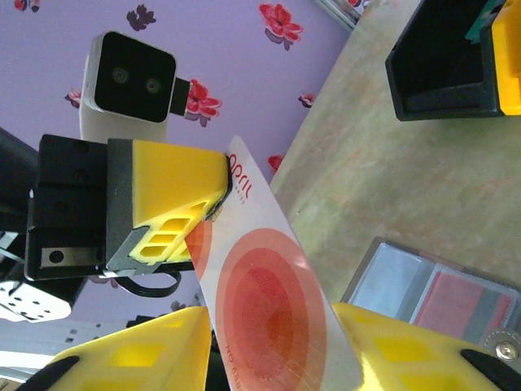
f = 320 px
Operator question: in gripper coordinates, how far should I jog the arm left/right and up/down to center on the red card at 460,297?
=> right 13.9 centimetres and down 8.7 centimetres
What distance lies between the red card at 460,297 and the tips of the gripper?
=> 19.4 centimetres
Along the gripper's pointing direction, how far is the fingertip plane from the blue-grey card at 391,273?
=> 16.2 centimetres
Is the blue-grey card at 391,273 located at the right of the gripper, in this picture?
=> yes
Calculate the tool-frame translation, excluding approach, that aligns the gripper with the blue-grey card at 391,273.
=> right 11.5 centimetres and down 11.2 centimetres
